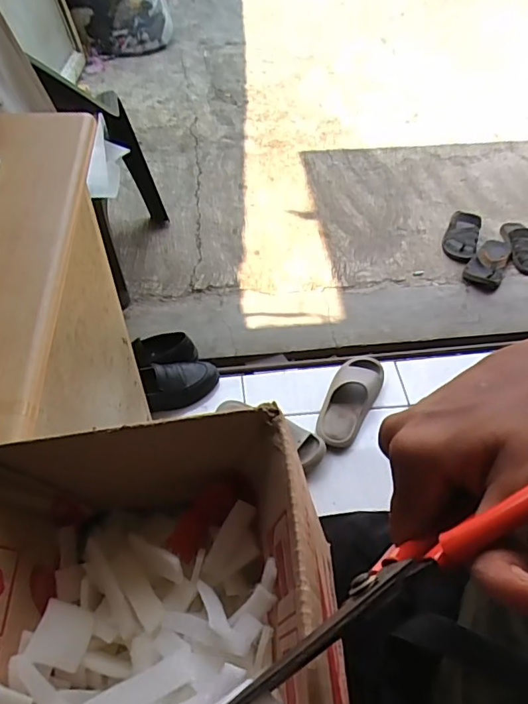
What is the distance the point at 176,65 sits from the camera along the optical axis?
2339 mm

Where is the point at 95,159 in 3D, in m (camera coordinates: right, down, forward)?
(-0.415, -0.475, 1.247)

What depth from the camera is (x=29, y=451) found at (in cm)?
26.0

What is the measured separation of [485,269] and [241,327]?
0.763m

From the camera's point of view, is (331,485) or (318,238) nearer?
(331,485)

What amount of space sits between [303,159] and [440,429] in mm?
1912

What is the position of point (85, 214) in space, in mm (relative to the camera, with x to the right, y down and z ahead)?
(-209, -161, 593)

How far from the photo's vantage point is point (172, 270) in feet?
4.856

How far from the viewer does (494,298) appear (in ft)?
4.752

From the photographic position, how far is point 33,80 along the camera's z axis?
69.5 cm

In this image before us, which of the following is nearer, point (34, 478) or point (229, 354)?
point (34, 478)

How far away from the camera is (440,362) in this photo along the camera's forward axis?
4.229 feet

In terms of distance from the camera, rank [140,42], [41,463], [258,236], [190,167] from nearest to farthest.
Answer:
1. [41,463]
2. [258,236]
3. [190,167]
4. [140,42]

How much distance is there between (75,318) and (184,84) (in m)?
2.046

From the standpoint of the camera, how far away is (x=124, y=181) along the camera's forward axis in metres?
1.705

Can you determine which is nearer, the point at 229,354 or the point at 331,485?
the point at 331,485

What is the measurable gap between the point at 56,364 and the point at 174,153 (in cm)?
159.7

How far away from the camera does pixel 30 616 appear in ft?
0.852

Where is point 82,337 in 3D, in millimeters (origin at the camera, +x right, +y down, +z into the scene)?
(-209, -17, 584)

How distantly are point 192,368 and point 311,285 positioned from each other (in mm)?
481

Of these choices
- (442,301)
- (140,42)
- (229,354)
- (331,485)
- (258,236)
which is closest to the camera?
(331,485)

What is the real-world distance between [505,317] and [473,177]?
77.3 centimetres

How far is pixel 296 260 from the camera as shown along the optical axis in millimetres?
1539
